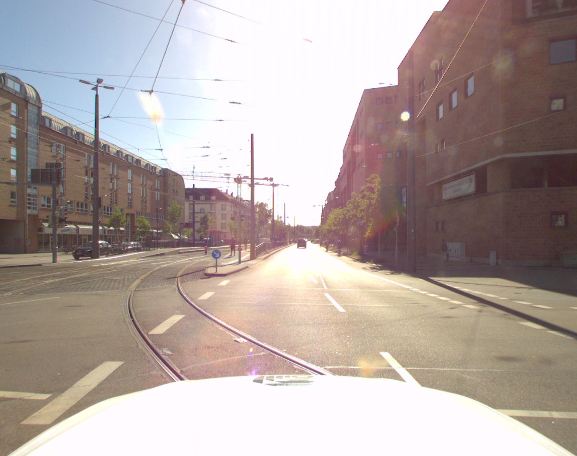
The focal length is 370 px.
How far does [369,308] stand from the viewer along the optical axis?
8764 mm

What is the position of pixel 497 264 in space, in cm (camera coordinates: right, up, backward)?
(1256, -218, -2274)

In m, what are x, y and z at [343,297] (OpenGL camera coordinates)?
(1.55, -1.98, -10.64)

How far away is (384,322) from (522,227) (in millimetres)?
19005

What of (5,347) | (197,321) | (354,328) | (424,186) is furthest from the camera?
(424,186)

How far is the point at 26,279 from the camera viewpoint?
16.0 metres

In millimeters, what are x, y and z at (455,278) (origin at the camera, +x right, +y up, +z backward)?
(7475, -2241, -16820)

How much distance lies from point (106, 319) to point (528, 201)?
23103mm

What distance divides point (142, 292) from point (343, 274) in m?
10.5

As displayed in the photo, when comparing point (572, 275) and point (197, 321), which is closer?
point (197, 321)

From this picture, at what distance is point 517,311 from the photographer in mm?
8561

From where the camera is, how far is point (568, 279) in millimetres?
15446

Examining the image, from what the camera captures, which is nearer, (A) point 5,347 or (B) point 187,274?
(A) point 5,347

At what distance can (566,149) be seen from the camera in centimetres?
2156

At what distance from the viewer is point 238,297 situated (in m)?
10.6

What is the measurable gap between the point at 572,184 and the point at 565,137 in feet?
22.4

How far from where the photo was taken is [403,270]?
71.9ft

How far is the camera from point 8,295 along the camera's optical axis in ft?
36.3

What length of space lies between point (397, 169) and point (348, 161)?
24.2 meters

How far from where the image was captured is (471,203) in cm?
2628

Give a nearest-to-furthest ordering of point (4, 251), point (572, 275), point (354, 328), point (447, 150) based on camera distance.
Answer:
point (354, 328) → point (572, 275) → point (447, 150) → point (4, 251)

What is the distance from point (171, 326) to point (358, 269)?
17713 mm

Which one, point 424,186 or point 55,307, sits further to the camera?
point 424,186
